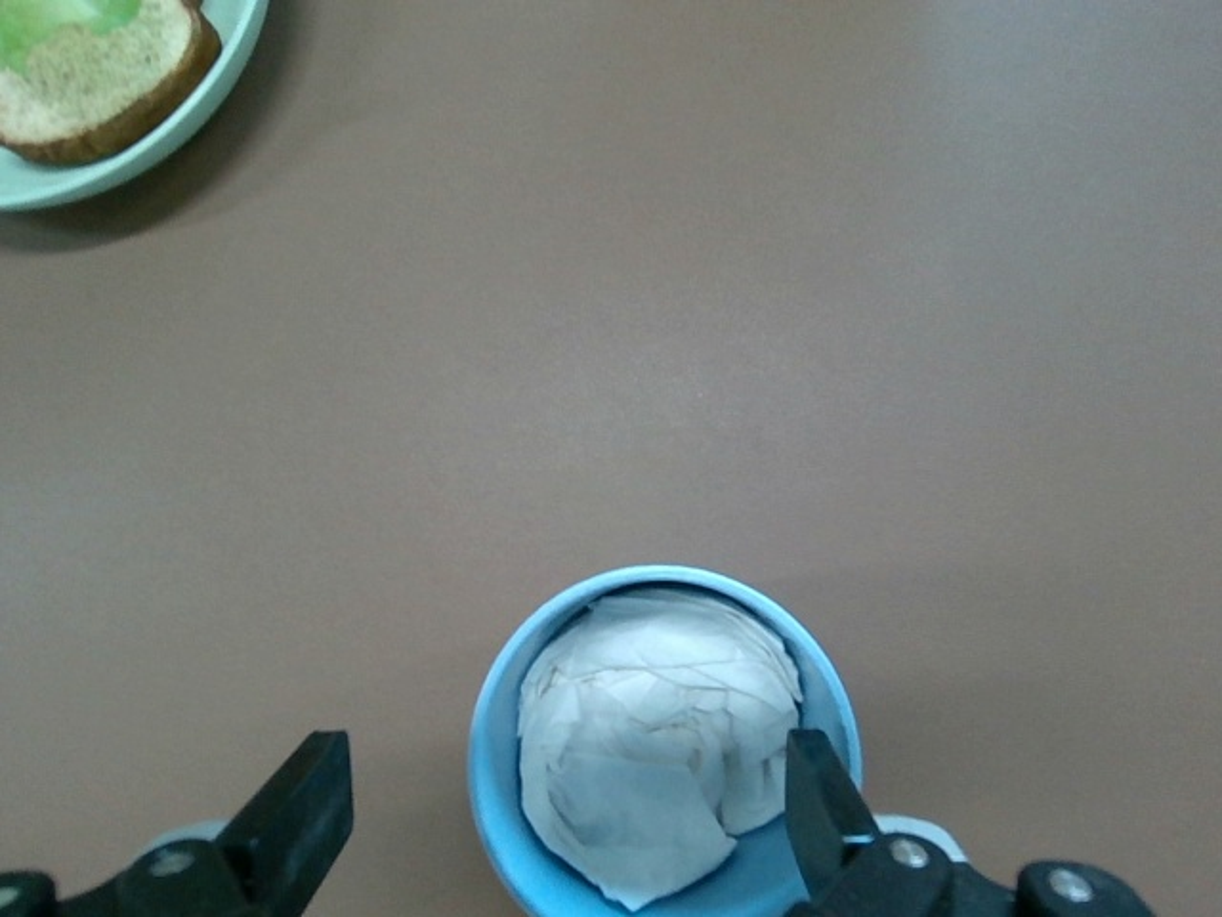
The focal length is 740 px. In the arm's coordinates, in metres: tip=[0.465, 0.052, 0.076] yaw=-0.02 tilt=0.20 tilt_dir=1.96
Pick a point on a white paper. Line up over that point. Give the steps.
White paper: pixel (659, 707)
Going straight down, the gripper lands at: (571, 745)
Gap right in the picture ≈ 0.020 m
Gap up in the picture ≈ 0.007 m
Picture right, in the arm's axes = (cos(yaw), sin(yaw)) = (cos(-0.02), sin(-0.02)) = (1.000, -0.020)
Picture up, in the arm's axes = (-sin(yaw), cos(yaw)) = (0.020, 1.000)
Move = gap right × picture right + gap up × picture up = 0.020 × (1.000, -0.020) + 0.007 × (0.020, 1.000) = (0.020, 0.007) m
Goal = tip + move = (0.465, 0.052) + (0.020, 0.007) = (0.485, 0.059) m
Length of the move = √(0.020² + 0.007²) = 0.021 m
Lined up before the move (within 0.02 m)? 0.021 ≥ 0.02, so no
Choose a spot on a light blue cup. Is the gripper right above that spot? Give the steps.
Light blue cup: pixel (757, 883)
Going straight down, the gripper lands at: (571, 745)
Gap right in the picture ≈ 0.040 m
Gap up in the picture ≈ -0.030 m
Picture right, in the arm's axes = (cos(yaw), sin(yaw)) = (cos(-0.02), sin(-0.02)) = (1.000, -0.020)
Picture up, in the arm's axes = (-sin(yaw), cos(yaw)) = (0.020, 1.000)
Move = gap right × picture right + gap up × picture up = 0.040 × (1.000, -0.020) + (-0.030) × (0.020, 1.000) = (0.039, -0.031) m
Goal = tip + move = (0.465, 0.052) + (0.039, -0.031) = (0.504, 0.021) m
Length of the move = √(0.039² + (-0.031)²) = 0.050 m
Lined up (within 0.02 m)? 0.050 ≥ 0.02, so no
